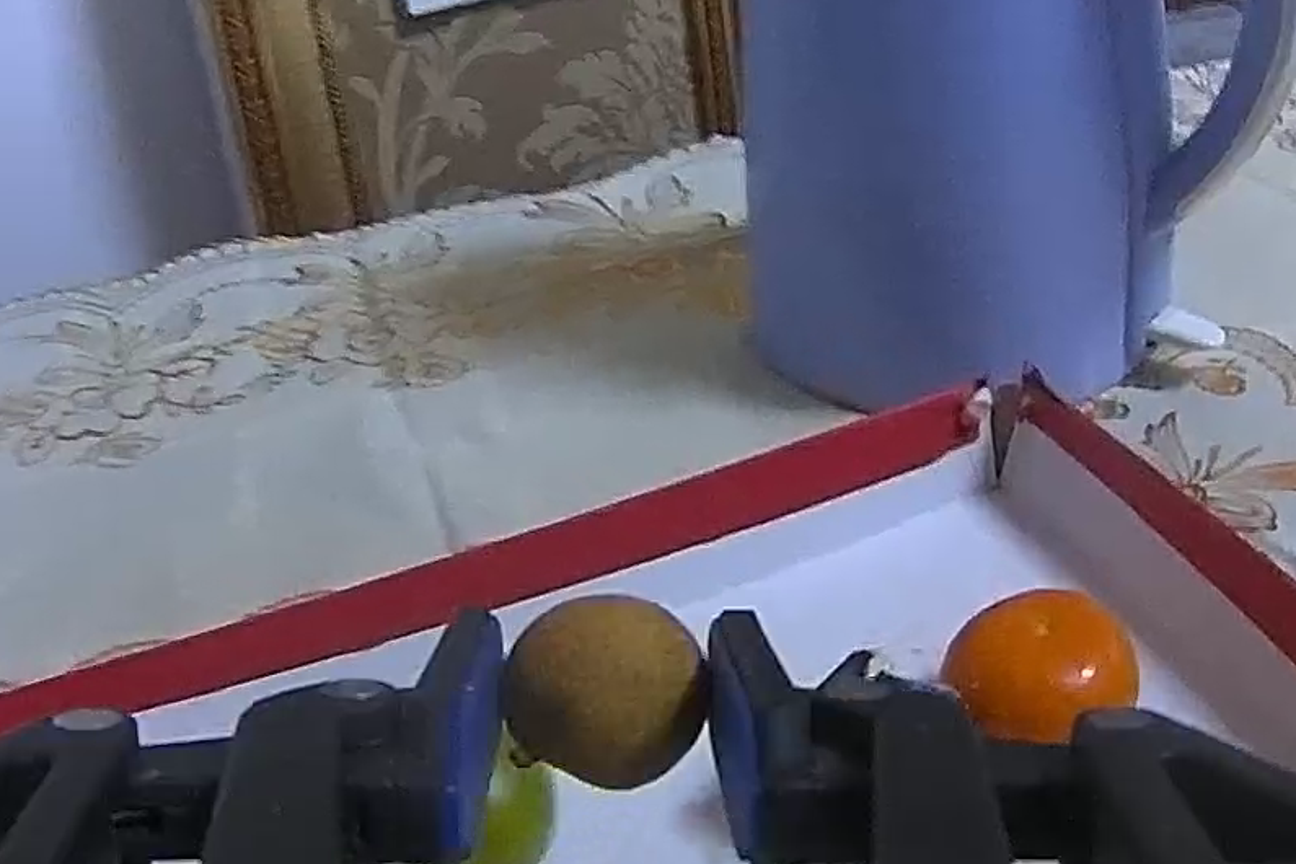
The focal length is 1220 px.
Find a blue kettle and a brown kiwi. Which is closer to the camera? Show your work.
Blue kettle: at (965, 173), depth: about 34.4 cm
Brown kiwi: at (603, 688), depth: about 12.7 cm
Comparison: 12.7 < 34.4
Closer: brown kiwi
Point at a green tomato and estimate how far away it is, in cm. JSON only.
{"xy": [522, 814], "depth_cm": 23.0}
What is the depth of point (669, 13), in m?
0.91
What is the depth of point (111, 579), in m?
0.36
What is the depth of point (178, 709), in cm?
27.4
